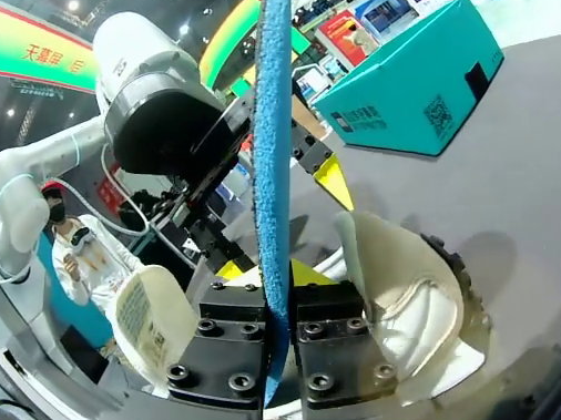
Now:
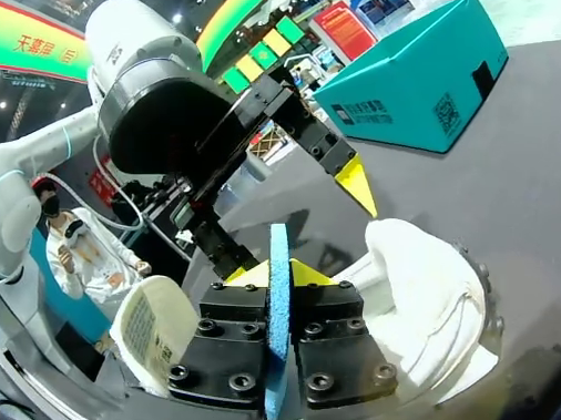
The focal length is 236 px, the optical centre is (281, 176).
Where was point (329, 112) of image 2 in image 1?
[330, 121]
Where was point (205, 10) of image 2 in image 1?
[212, 21]
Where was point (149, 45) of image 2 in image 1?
[150, 60]
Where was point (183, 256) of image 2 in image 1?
[189, 264]
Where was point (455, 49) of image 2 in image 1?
[446, 51]
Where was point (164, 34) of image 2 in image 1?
[165, 49]
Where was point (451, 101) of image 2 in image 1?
[443, 103]
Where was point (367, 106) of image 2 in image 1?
[362, 113]
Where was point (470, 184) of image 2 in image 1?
[461, 184]
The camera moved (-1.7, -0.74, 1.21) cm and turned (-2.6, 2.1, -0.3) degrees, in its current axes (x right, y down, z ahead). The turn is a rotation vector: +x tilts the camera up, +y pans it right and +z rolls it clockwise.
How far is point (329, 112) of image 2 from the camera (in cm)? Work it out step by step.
Same point in image 1: (330, 121)
Lens distortion: small
Corrected for the turn = (330, 121) rotated by (2.6, -2.1, 0.3) degrees = (322, 110)
Disparity in x = 322 - 329 = -7 px, too small to triangulate
Depth: about 54.4 cm
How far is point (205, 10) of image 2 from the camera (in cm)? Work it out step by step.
Same point in image 1: (212, 21)
Lens distortion: too large to triangulate
Depth: about 556.1 cm
